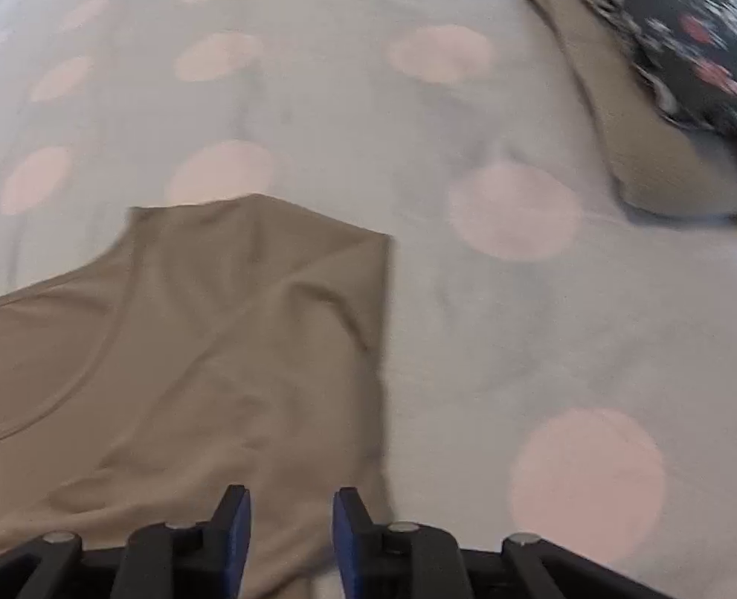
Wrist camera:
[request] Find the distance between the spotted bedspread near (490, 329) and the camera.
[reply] 26.5 centimeters or so.
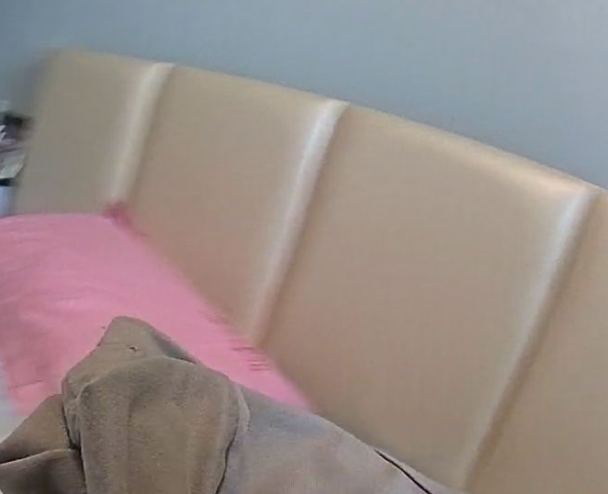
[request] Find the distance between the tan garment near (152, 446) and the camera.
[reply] 14.7 centimeters or so.
